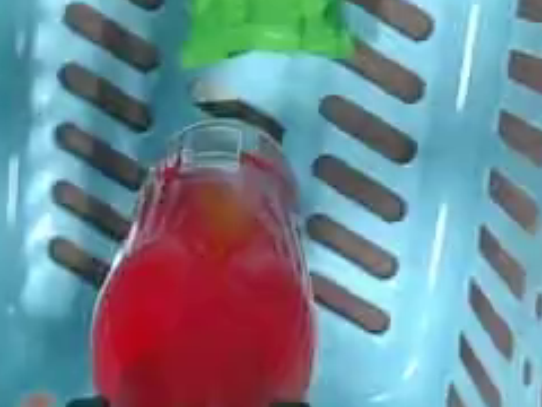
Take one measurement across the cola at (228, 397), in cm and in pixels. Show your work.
Real size: about 3.7 cm
Endpoints: (105, 397), (299, 397)
Size in the image = 299 - 105 = 194 px
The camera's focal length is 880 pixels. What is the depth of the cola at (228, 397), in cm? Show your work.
Depth = focal length * real size / size in the image = 880 * 3.7 / 194 = 16.8 cm
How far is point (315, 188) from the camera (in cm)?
31.7
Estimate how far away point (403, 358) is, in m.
0.33
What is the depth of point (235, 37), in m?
0.28
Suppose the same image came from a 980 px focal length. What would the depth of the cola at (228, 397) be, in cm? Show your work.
Depth = focal length * real size / size in the image = 980 * 3.7 / 194 = 18.7 cm
